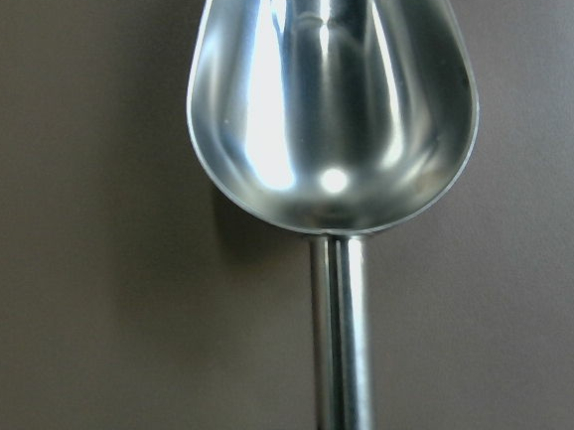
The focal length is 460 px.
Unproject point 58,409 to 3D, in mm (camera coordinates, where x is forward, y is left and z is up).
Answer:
(189, 93, -79)

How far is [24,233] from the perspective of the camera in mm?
194

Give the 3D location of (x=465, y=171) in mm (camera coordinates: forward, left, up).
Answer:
(193, -76, 19)

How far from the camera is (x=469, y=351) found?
188 mm

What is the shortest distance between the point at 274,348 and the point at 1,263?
0.389ft

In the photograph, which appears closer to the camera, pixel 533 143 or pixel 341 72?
pixel 341 72

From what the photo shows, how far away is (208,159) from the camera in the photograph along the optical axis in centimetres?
14.7

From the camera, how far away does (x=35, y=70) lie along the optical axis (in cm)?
19.7

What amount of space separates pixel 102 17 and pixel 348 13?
106 millimetres

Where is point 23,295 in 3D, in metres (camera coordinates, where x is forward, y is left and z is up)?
(0.192, 0.109, -0.033)

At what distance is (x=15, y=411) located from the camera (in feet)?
0.622

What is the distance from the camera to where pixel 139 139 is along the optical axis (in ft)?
0.641

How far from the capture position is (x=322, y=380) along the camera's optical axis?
0.447ft

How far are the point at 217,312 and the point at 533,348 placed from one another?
0.430 ft

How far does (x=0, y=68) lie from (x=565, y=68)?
0.243 metres

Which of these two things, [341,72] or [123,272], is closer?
[341,72]

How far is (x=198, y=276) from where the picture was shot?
0.192m

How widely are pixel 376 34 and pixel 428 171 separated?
5.8cm

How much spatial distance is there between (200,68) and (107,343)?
0.117m

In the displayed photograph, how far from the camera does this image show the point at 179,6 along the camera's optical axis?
0.198m

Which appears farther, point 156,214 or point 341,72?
point 156,214
